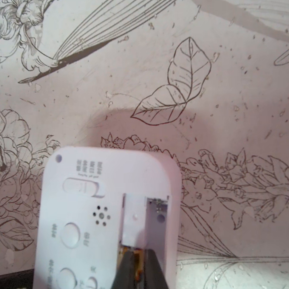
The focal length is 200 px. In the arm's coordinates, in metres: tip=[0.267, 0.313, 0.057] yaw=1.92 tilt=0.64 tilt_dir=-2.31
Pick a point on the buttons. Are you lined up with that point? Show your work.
Buttons: pixel (71, 234)
Going straight down, the gripper lands at: (161, 233)
Offset right in the picture ≈ -0.039 m
Offset up in the picture ≈ 0.008 m
Picture right, in the arm's axes = (cos(yaw), sin(yaw)) = (cos(1.92), sin(1.92)) = (-0.342, 0.940)
Picture up, in the arm's axes = (-sin(yaw), cos(yaw)) = (-0.940, -0.342)
Move = offset right × picture right + offset up × picture up = -0.039 × (-0.342, 0.940) + 0.008 × (-0.940, -0.342) = (0.006, -0.039) m
Target = tip + move = (0.267, 0.313) + (0.006, -0.039) = (0.273, 0.274) m
Length of the move = √(0.006² + (-0.039)²) = 0.039 m
Lined up (within 0.02 m)? 0.039 ≥ 0.02, so no
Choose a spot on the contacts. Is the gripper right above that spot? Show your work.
Contacts: pixel (158, 203)
Going straight down, the gripper lands at: (161, 233)
Offset right in the picture ≈ 0.007 m
Offset up in the picture ≈ 0.025 m
Picture right, in the arm's axes = (cos(yaw), sin(yaw)) = (cos(1.92), sin(1.92)) = (-0.342, 0.940)
Picture up, in the arm's axes = (-sin(yaw), cos(yaw)) = (-0.940, -0.342)
Move = offset right × picture right + offset up × picture up = 0.007 × (-0.342, 0.940) + 0.025 × (-0.940, -0.342) = (-0.026, -0.002) m
Target = tip + move = (0.267, 0.313) + (-0.026, -0.002) = (0.241, 0.311) m
Length of the move = √((-0.026)² + (-0.002)²) = 0.026 m
Lined up (within 0.02 m)? 0.026 ≥ 0.02, so no
